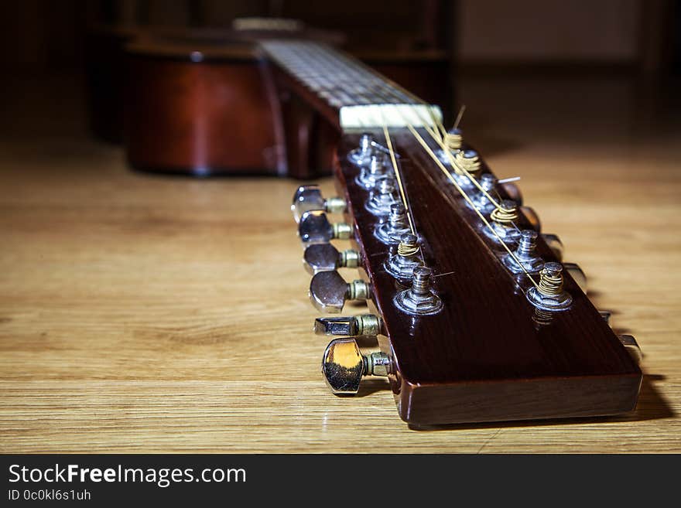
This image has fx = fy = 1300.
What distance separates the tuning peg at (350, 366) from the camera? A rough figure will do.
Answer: 0.54 m
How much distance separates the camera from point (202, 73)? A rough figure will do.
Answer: 1.06 m
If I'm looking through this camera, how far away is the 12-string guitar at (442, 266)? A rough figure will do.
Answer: 0.56 m
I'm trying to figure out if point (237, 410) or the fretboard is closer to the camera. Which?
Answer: point (237, 410)
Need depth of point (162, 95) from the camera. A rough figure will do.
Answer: 1.08 m
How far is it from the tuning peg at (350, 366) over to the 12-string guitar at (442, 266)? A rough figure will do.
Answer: 0.06 m
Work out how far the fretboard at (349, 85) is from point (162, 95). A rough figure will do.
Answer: 0.26 m
